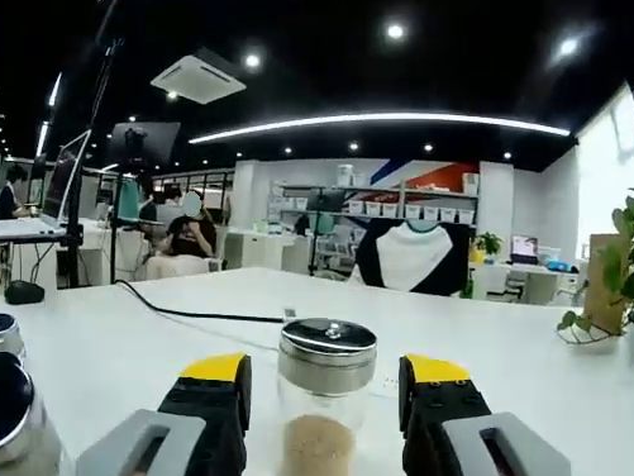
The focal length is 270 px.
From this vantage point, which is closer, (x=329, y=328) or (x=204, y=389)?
(x=204, y=389)

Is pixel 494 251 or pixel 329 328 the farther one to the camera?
pixel 494 251

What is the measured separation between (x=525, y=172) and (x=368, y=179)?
3.17m

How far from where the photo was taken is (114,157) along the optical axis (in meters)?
1.40

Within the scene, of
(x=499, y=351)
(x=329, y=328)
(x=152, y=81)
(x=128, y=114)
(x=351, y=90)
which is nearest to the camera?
(x=329, y=328)

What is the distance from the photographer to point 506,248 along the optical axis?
3.73m

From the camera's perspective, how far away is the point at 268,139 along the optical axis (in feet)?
17.26

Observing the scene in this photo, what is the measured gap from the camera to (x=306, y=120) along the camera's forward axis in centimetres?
374.2

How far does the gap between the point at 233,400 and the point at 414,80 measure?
356.7cm

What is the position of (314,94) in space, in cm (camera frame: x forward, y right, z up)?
(340.4, -4.8, 203.4)

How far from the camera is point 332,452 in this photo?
0.395 ft

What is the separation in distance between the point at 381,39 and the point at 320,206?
231.3cm

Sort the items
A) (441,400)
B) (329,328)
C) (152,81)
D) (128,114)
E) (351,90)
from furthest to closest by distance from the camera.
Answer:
(128,114)
(351,90)
(152,81)
(329,328)
(441,400)

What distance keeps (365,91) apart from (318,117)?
0.79m

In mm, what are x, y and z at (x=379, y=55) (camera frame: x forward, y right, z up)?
(2382, 664, 2013)

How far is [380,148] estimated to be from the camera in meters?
5.07

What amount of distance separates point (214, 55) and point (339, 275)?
12.142 ft

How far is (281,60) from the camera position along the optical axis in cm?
263.0

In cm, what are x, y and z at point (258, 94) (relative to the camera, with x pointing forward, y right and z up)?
(345.1, -86.5, 210.0)

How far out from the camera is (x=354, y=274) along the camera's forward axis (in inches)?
41.59

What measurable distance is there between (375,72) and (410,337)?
321.2 cm

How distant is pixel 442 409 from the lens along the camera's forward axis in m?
0.06

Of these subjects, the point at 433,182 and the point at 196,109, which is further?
the point at 433,182
